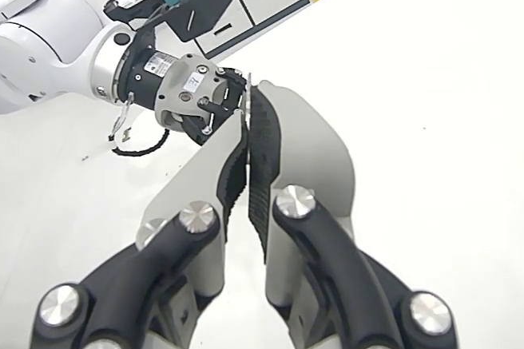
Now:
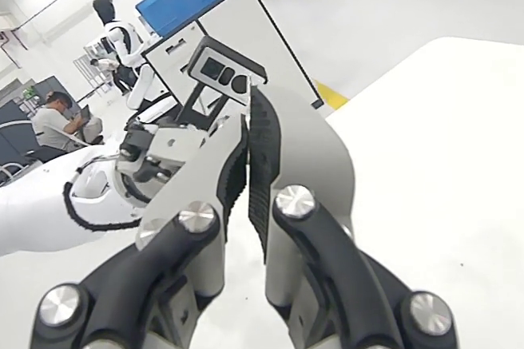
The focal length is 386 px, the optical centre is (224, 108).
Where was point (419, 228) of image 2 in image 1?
[397, 101]
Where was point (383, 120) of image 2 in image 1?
[375, 6]
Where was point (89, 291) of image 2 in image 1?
on the gripper
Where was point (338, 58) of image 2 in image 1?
out of view
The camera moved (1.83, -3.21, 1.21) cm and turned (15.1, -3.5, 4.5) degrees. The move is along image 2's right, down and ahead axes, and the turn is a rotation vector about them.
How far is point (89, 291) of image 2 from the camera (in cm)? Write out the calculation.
In image 1: it moves with the camera, so can't triangulate
Depth by eye ≈ 7.3 cm
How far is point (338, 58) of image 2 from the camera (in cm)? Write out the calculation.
In image 1: out of view, so can't triangulate
Depth by eye ≈ 312.8 cm
